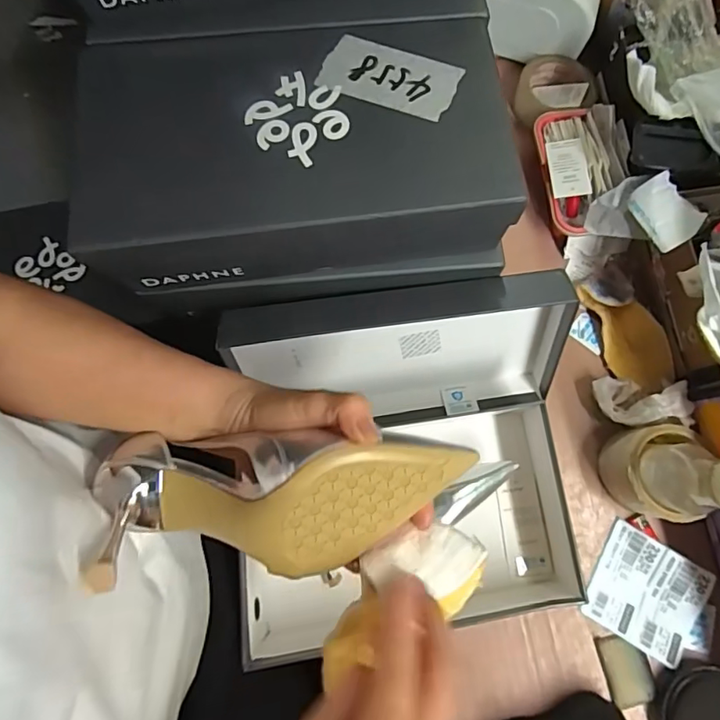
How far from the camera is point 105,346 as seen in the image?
0.365 meters

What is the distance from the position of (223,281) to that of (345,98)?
0.169 m

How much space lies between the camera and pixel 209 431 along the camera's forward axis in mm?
378

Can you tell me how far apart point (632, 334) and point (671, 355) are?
0.047 meters

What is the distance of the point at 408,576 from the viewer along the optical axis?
0.320 metres

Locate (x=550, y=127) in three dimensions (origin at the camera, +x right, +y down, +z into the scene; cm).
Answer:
(23.9, -29.3, 60.5)

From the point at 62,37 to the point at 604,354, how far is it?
161.2 cm

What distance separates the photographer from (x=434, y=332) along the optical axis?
20.28 inches

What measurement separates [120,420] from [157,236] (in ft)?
0.403

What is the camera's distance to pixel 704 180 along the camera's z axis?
0.504 meters

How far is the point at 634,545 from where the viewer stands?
0.555 m

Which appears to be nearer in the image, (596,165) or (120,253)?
(120,253)

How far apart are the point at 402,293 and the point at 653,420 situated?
0.290 metres

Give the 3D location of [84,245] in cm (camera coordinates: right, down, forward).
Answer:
(-16.9, -7.5, 34.3)

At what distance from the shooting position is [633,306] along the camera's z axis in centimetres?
57.3

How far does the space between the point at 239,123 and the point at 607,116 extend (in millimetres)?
451

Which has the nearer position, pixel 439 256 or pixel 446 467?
pixel 446 467

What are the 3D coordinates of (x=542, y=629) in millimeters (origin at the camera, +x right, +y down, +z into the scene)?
(187, 265, 556)

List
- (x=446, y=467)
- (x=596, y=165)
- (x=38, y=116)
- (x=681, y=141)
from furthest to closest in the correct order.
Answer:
(x=38, y=116), (x=596, y=165), (x=681, y=141), (x=446, y=467)

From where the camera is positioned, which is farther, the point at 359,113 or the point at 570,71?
the point at 570,71

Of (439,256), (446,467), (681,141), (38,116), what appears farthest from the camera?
(38,116)

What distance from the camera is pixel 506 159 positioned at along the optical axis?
0.336 metres

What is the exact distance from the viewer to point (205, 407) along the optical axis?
374 millimetres
